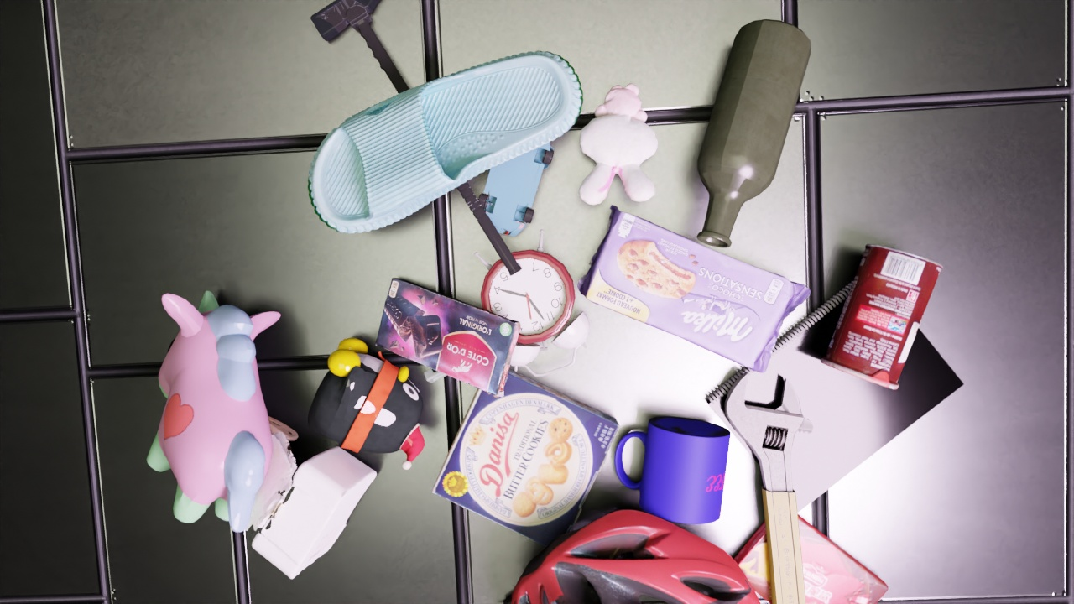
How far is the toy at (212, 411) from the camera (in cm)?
72.8
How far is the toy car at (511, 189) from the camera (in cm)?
76.4
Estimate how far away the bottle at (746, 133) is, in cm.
71.2
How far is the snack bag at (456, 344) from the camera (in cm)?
75.5
